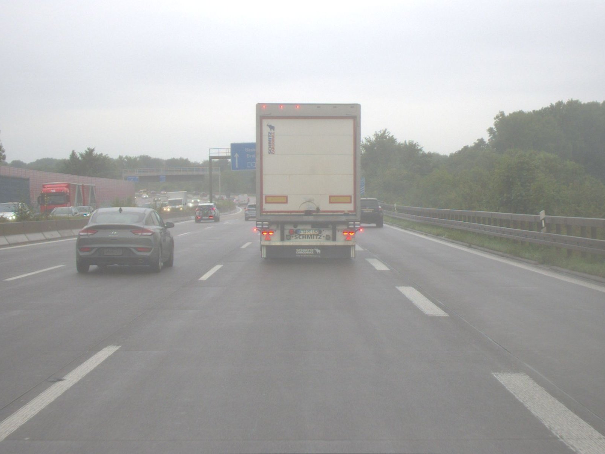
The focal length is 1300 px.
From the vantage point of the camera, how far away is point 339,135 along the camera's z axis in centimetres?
3108

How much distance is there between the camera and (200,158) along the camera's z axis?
30935mm

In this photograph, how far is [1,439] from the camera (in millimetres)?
8426

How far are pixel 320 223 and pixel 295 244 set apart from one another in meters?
0.78

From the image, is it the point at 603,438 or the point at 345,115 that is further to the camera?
the point at 345,115

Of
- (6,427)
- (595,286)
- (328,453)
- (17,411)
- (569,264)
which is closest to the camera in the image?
(328,453)

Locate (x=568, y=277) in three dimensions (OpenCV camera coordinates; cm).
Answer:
(553, 104, 2687)

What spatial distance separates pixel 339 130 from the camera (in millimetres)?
31085

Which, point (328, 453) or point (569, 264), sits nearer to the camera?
point (328, 453)

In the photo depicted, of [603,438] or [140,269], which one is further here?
[140,269]

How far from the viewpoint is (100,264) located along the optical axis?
25.9 meters

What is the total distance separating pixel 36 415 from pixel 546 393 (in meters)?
4.11

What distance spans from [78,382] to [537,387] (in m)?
3.92

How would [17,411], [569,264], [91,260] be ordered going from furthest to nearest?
[569,264]
[91,260]
[17,411]

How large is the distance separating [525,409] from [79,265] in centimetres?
1764

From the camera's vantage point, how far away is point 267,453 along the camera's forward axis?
26.3 ft

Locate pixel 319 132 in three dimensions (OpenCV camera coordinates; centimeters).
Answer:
(41, -224, 3106)

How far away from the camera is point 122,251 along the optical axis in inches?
1015

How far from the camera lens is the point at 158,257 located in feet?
85.6

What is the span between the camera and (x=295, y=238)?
31.1 m

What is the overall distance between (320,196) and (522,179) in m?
36.8

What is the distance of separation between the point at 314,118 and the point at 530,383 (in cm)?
2043

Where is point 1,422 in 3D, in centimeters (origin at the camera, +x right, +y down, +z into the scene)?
(-210, 135, 907)
